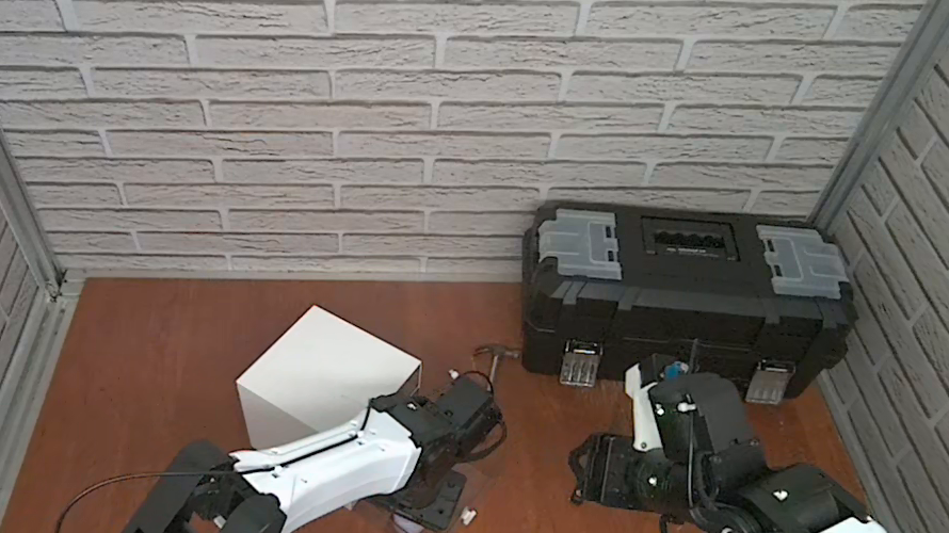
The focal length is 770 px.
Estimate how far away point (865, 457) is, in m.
1.074
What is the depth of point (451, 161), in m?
1.101
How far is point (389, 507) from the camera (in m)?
0.846
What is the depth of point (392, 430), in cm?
67.0
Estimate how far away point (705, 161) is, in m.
1.105
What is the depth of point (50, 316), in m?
1.218
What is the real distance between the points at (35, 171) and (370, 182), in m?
0.486
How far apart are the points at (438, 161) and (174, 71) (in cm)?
37.7
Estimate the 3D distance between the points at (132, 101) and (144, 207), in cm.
17.8
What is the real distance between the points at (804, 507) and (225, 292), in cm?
87.5
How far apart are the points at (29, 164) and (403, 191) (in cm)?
53.6
